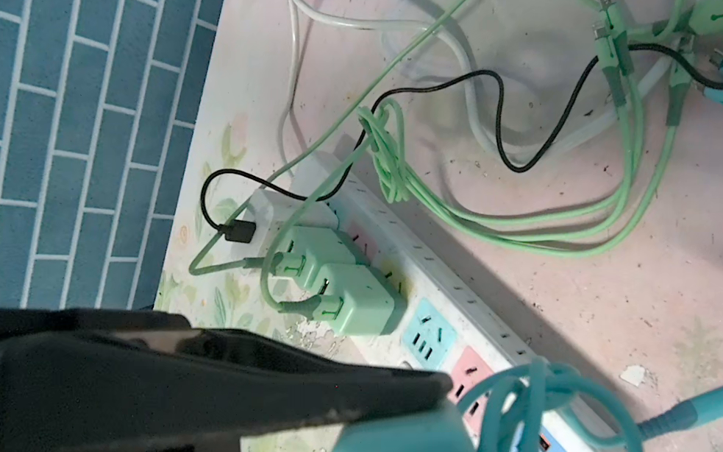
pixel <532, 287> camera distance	280 mm
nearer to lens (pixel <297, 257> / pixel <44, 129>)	pixel <297, 257>
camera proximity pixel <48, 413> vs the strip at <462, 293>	pixel <48, 413>
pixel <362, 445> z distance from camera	84 mm
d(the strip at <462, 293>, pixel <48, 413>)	233 mm
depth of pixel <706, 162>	218 mm
